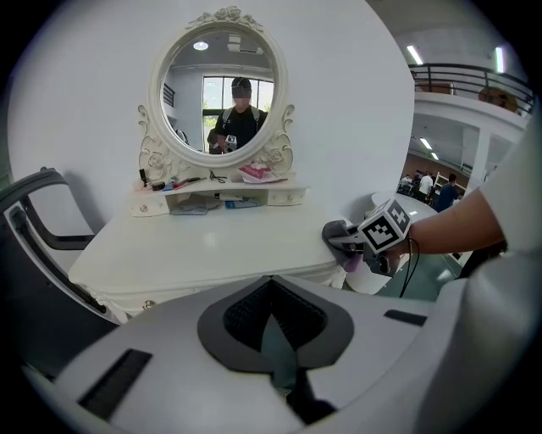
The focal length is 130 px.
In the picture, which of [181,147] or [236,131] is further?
[236,131]

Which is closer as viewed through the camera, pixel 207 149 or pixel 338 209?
pixel 207 149

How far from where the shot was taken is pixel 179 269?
236mm

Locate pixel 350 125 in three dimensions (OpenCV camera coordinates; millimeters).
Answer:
(459, -520, 574)

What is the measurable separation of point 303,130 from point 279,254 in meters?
0.570

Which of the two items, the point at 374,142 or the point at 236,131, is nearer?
the point at 236,131

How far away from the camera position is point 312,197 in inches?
25.56

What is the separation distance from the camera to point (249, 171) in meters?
0.455

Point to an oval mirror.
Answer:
[221,102]

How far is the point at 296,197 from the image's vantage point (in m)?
0.532

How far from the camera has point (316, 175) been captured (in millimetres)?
681

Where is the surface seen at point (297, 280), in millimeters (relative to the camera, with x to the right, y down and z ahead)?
(22, 53, 95)

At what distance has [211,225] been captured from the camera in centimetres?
37.9

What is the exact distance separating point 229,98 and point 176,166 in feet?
1.148

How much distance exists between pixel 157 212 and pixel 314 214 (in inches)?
23.75

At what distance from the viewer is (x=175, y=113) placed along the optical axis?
1.177ft

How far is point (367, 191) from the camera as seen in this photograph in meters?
0.902

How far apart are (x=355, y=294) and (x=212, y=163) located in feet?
1.793
